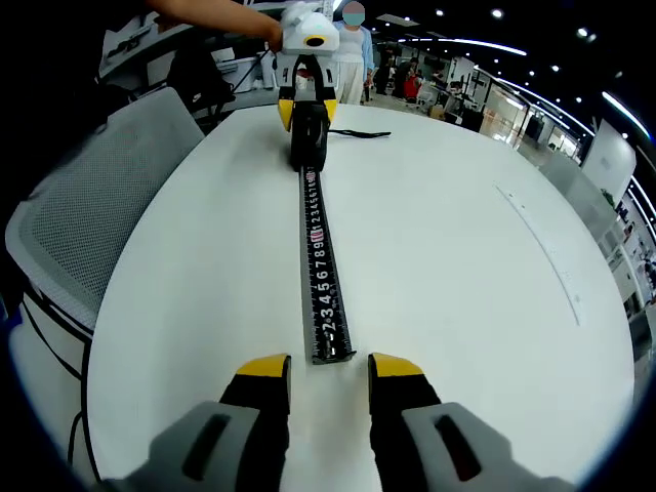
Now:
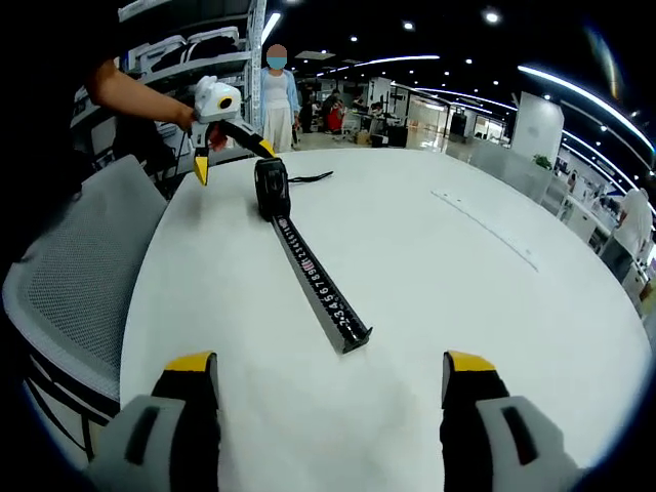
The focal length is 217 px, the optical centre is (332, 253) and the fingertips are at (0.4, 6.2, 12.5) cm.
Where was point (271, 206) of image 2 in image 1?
[302, 154]
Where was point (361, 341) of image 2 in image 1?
[339, 359]
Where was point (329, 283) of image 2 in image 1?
[332, 267]
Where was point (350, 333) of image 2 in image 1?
[327, 345]
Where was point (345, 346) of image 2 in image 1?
[315, 359]
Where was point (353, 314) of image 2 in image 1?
[343, 319]
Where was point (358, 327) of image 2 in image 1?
[342, 340]
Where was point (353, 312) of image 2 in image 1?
[344, 317]
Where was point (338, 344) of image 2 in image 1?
[309, 352]
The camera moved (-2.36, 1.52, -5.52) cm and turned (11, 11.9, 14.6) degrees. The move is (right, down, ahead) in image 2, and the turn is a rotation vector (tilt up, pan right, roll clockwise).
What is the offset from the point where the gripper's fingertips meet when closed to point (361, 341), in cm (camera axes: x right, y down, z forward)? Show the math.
Same point in image 1: (339, 359)
Lens distortion: small
Without the rotation = (339, 359) rotated by (-11, -11.9, -14.6) degrees = (328, 417)
Disparity in y = 417 - 341 = 76 px
Pixels from centre = 417 - 253 = 164 px
Depth = (focal length · move down - pixels from centre · move ahead) / disparity = (217 · 1.52 - 164 · (-5.52)) / 76 = (329.84 - (-905.28)) / 76 = 1235.12 / 76 = 16.3 cm
Right of the camera ≈ 2.3 cm
Down from the camera ≈ 7.1 cm
Offset = (right, down, depth) - fingertips = (2.3, 7.1, 16.3) - (0.4, 6.2, 12.5) = (1.9, 0.9, 3.8) cm
Between the fingers? no
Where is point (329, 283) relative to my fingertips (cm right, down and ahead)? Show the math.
Same point in image 1: (332, 267)
Lens distortion: small
Without the rotation = (332, 267) rotated by (-11, -11.9, -14.6) degrees = (295, 316)
Disparity in x = 295 - 329 = -34 px
Pixels from centre = 295 - 332 = -37 px
Depth = (focal length · move right - pixels from centre · move ahead) / disparity = (217 · (-2.36) - (-37) · (-5.52)) / (-34) = (-512.12 - 204.24) / (-34) = -716.36 / (-34) = 21.1 cm
Right of the camera = (x - centre x) · depth / focal length = (329 - 332) · 21.1 / 217 = -0.3 cm
Down from the camera = (y - centre y) · depth / focal length = (283 - 253) · 21.1 / 217 = 2.9 cm
Offset = (right, down, depth) - fingertips = (-0.3, 2.9, 21.1) - (0.4, 6.2, 12.5) = (-0.7, -3.3, 8.6) cm
Between the fingers? no
